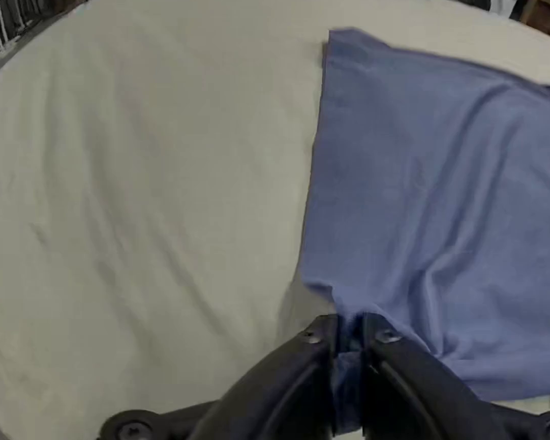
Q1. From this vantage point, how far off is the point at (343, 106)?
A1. Close to 27.4 centimeters.

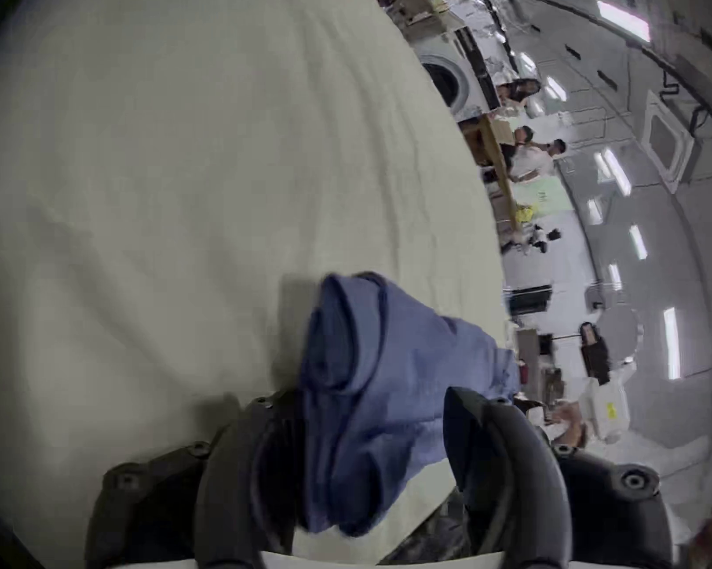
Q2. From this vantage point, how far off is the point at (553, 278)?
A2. Close to 429.6 centimeters.

